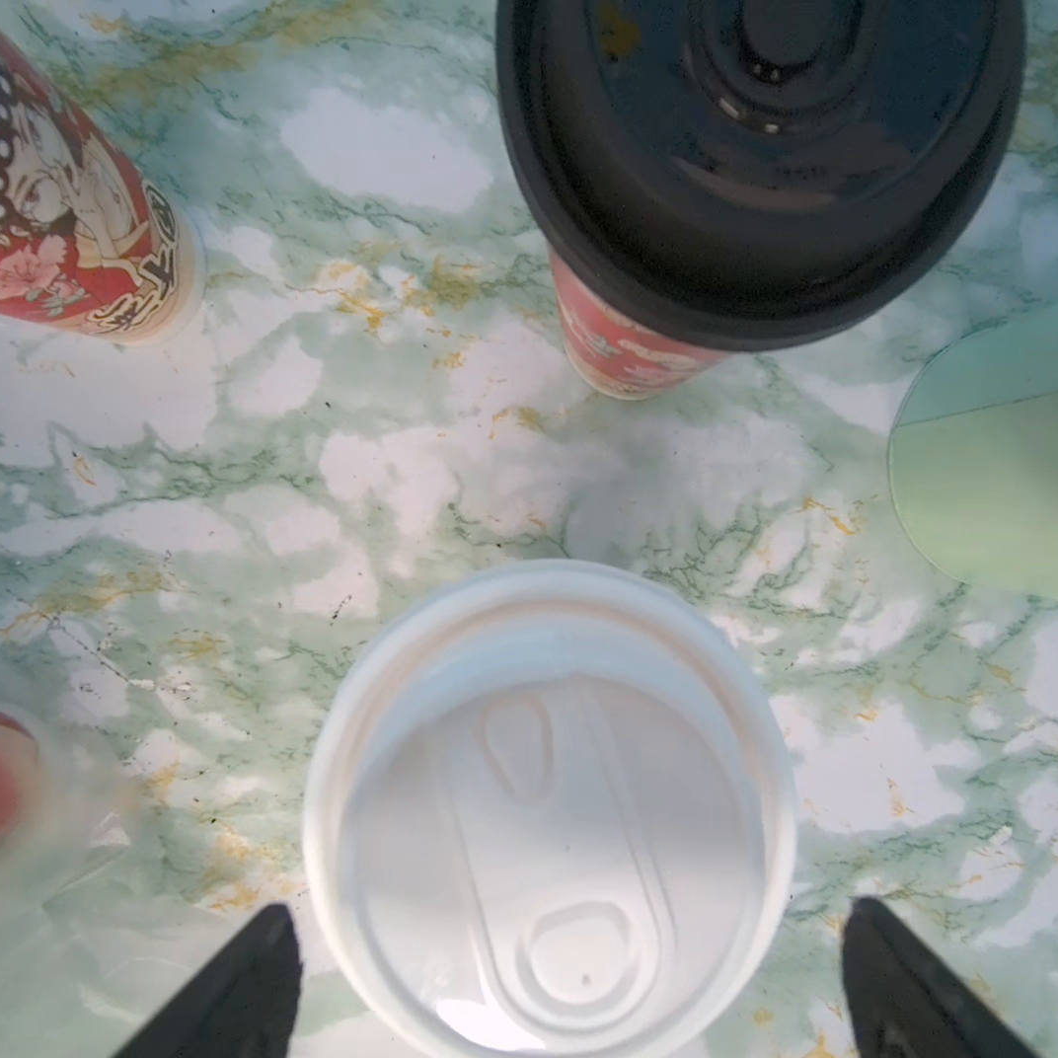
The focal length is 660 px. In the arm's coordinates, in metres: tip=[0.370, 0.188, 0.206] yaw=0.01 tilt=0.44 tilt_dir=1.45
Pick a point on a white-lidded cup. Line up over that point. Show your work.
White-lidded cup: pixel (617, 940)
Going straight down, the gripper lands at: (529, 676)
Error right in the image ≈ 0.012 m
Error up in the image ≈ -0.012 m
Image right, in the arm's axes = (cos(yaw), sin(yaw)) = (cos(0.01), sin(0.01)) = (1.000, 0.010)
Image up, in the arm's axes = (-sin(yaw), cos(yaw)) = (-0.010, 1.000)
Move = error right × image right + error up × image up = 0.012 × (1.000, 0.010) + (-0.012) × (-0.010, 1.000) = (0.012, -0.012) m
Target = tip + move = (0.370, 0.188) + (0.012, -0.012) = (0.382, 0.176) m
Length of the move = √(0.012² + (-0.012)²) = 0.017 m
Lined up before the move (within 0.02 m)? 0.017 < 0.02, so yes
